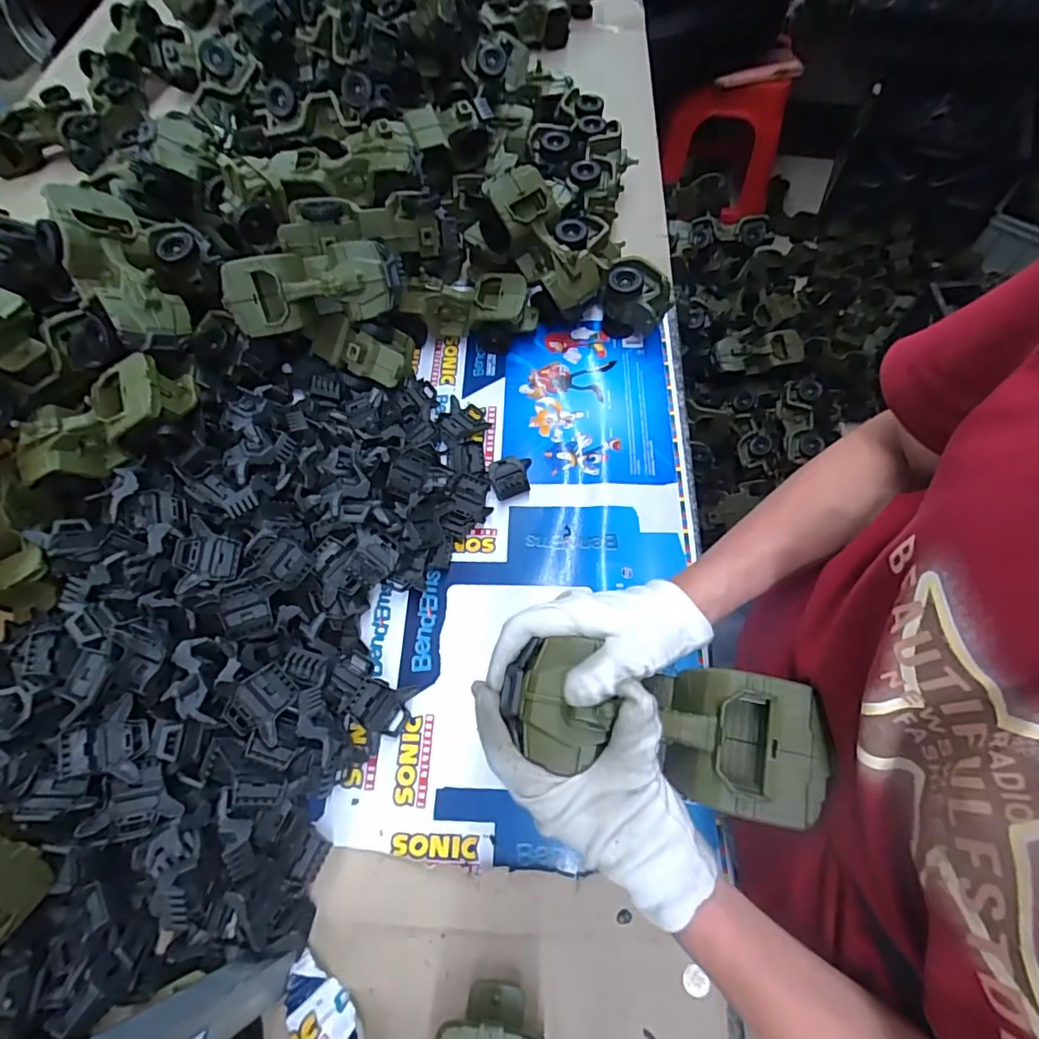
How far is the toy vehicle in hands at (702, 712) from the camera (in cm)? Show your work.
Endpoints: (500, 691), (830, 765)
Real size: about 20.3 cm
Apparent size = sqrt((830 - 500)^2 + (765 - 691)^2) = 338 px
Focal length: about 540 px
Distance from the camera = focal length * real size / apparent size = 540 * 20.3 / 338 = 32.4 cm
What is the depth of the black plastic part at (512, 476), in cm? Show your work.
Endpoints: (509, 457), (509, 499)
Real size: about 4.9 cm
Apparent size = 499 - 457 = 42 px
Distance from the camera = focal length * real size / apparent size = 540 * 4.9 / 42 = 63.0 cm
